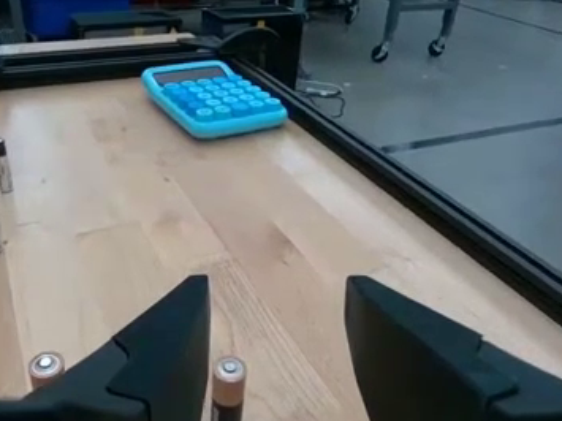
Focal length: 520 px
is the small battery at (48,361) left of the jaws
[A] No [B] Yes
[B] Yes
What is the depth value of the small battery at (48,361)?
[A] 0.084 m [B] 0.132 m [C] 0.327 m [D] 0.208 m
[D] 0.208 m
